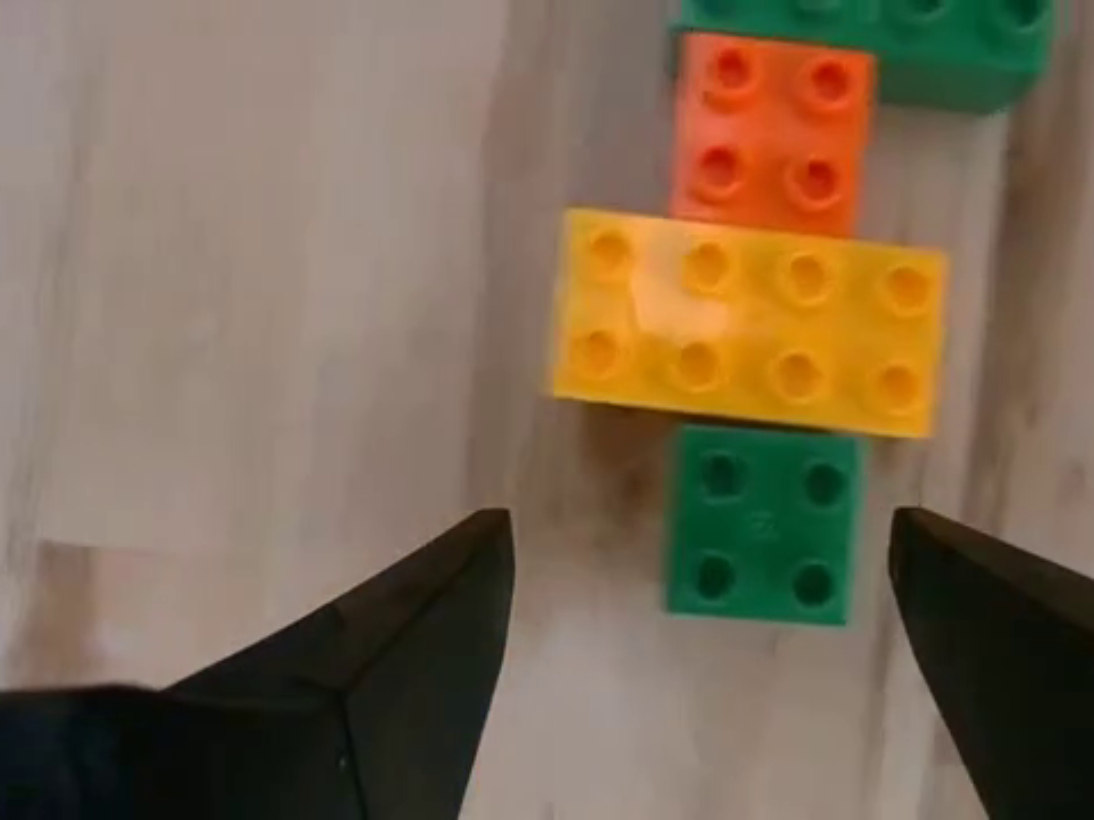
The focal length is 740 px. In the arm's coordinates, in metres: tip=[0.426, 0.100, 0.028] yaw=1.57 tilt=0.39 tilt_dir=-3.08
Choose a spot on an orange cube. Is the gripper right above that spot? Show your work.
Orange cube: at (771, 133)
Where the gripper would land: (707, 527)
Error right in the image ≈ 0.011 m
Error up in the image ≈ 0.064 m
Image right, in the arm's axes = (cos(yaw), sin(yaw)) = (cos(1.57), sin(1.57)) = (0.001, 1.000)
Image up, in the arm's axes = (-sin(yaw), cos(yaw)) = (-1.000, 0.001)
Move = error right × image right + error up × image up = 0.011 × (0.001, 1.000) + 0.064 × (-1.000, 0.001) = (-0.064, 0.011) m
Goal = tip + move = (0.426, 0.100) + (-0.064, 0.011) = (0.362, 0.111) m
Length of the move = √((-0.064)² + 0.011²) = 0.065 m
Lined up (within 0.02 m)? 0.065 ≥ 0.02, so no
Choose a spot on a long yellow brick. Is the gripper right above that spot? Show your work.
Long yellow brick: at (753, 320)
Where the gripper would land: (707, 527)
Error right in the image ≈ 0.008 m
Error up in the image ≈ 0.033 m
Image right, in the arm's axes = (cos(yaw), sin(yaw)) = (cos(1.57), sin(1.57)) = (0.001, 1.000)
Image up, in the arm's axes = (-sin(yaw), cos(yaw)) = (-1.000, 0.001)
Move = error right × image right + error up × image up = 0.008 × (0.001, 1.000) + 0.033 × (-1.000, 0.001) = (-0.033, 0.008) m
Goal = tip + move = (0.426, 0.100) + (-0.033, 0.008) = (0.393, 0.108) m
Length of the move = √((-0.033)² + 0.008²) = 0.034 m
Lined up (within 0.02 m)? 0.034 ≥ 0.02, so no
